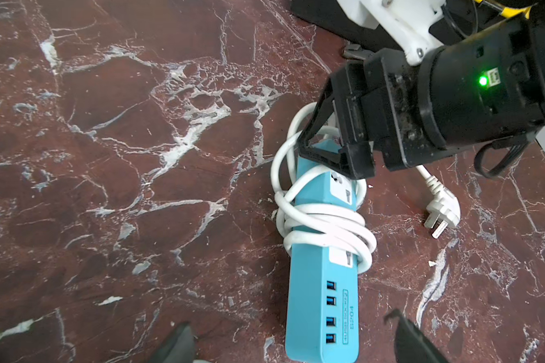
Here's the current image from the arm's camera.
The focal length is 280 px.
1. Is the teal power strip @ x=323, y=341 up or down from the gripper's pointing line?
down
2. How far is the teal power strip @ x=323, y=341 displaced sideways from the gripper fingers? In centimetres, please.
right by 1.9 centimetres
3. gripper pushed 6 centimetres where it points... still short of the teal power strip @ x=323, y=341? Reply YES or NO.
NO
